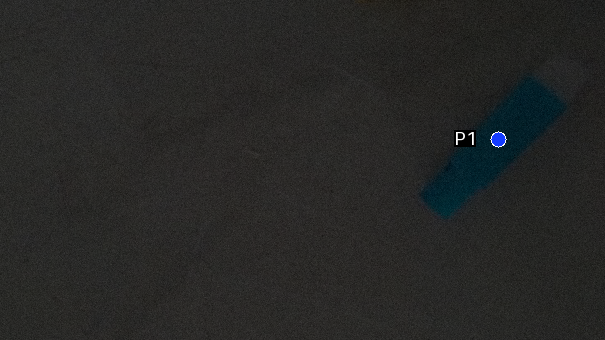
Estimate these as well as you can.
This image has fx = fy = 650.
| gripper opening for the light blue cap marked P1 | 1.0 centimeters |
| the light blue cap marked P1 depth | 13.9 centimeters |
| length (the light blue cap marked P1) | 4.2 centimeters |
